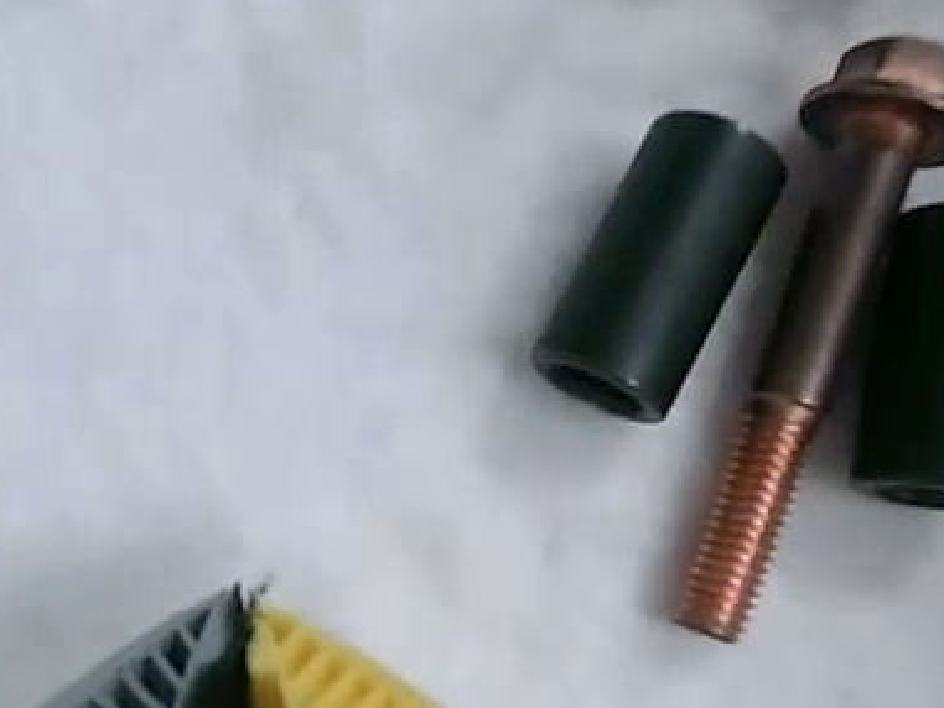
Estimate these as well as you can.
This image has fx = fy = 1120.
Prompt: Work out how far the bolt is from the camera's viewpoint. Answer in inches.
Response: 5.3 inches

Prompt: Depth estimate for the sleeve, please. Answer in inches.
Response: 5.2 inches

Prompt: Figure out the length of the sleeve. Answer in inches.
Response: 1.5 inches

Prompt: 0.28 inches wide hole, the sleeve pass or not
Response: no

